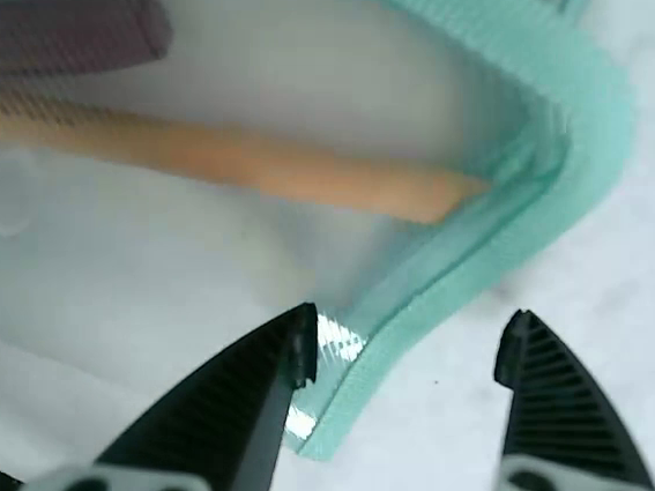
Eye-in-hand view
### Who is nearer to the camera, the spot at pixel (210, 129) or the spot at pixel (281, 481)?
spot at pixel (210, 129)

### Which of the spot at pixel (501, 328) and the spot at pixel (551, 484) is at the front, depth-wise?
spot at pixel (551, 484)

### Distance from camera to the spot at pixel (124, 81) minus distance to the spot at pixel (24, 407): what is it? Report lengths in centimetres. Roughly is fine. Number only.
-10

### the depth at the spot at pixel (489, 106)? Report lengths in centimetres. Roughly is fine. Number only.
10

